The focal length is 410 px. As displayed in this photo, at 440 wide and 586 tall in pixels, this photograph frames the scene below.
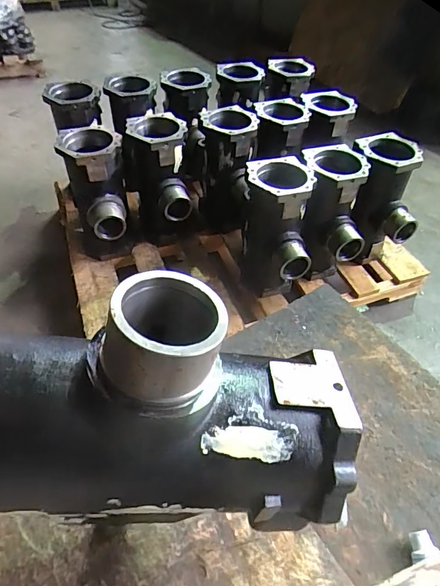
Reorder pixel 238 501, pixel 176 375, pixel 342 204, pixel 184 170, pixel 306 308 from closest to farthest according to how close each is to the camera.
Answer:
pixel 176 375 < pixel 238 501 < pixel 306 308 < pixel 342 204 < pixel 184 170

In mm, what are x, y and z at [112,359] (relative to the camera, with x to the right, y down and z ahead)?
(-87, 54, 338)

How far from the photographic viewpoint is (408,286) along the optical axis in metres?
1.422

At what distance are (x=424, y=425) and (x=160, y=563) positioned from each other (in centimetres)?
46.7

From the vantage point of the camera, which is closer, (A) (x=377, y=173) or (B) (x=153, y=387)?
(B) (x=153, y=387)

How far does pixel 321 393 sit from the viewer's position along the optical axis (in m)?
0.425

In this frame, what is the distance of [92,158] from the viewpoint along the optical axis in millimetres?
1202

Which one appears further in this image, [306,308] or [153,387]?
[306,308]

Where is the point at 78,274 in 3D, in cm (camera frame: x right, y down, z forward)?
(-48.1, -6.5, 141.1)

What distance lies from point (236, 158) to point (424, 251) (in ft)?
3.230

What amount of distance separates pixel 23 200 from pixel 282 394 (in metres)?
1.827

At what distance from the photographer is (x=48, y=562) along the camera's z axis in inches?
22.51

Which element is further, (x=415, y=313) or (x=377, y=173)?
(x=415, y=313)

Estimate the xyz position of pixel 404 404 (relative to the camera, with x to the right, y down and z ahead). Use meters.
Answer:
(0.322, 0.194, 0.720)

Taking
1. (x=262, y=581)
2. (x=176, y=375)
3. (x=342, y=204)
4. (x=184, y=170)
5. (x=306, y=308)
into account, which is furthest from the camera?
(x=184, y=170)

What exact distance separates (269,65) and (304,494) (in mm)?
1394

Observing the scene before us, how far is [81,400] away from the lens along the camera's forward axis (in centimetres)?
36.2

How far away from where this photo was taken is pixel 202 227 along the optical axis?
1.550m

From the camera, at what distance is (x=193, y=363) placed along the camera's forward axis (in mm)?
317

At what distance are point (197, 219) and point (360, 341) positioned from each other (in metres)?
0.894

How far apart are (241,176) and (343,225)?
37.2 centimetres

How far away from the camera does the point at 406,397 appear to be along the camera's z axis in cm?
72.6

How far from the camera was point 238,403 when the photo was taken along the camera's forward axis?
1.309 ft
